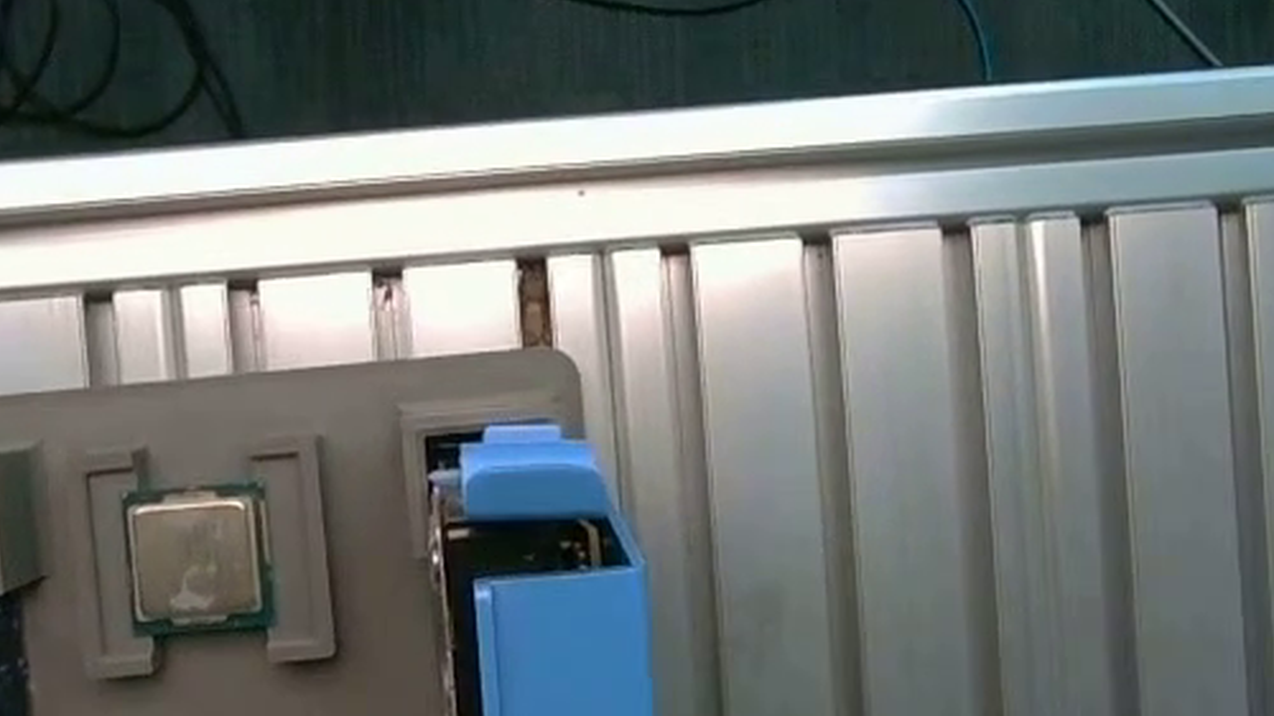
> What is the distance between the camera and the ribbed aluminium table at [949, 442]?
Roughly 28.4 cm
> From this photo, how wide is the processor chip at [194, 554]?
Roughly 3.5 cm
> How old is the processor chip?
I can't tell the chip's age from this photo.
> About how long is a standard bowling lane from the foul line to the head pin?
It is 60 feet, or about 18.3 metres.
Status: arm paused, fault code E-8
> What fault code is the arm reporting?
Fault code E-8
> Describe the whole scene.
A ribbed, silvery metal table fills most of the view, with a grey-brown tray at the lower left. The tray holds a square processor chip and a blue plastic frame around a dark part. Beyond the table's edge is a dark surface with some cables.
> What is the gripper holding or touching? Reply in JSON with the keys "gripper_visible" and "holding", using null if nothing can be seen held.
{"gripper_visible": false, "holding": null}
